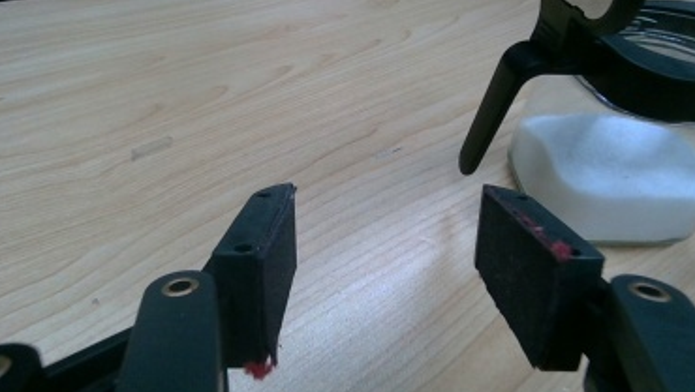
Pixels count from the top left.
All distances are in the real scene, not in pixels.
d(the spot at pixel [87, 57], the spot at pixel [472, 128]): 272 mm
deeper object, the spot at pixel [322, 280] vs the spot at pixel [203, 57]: the spot at pixel [203, 57]
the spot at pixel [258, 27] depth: 335 mm
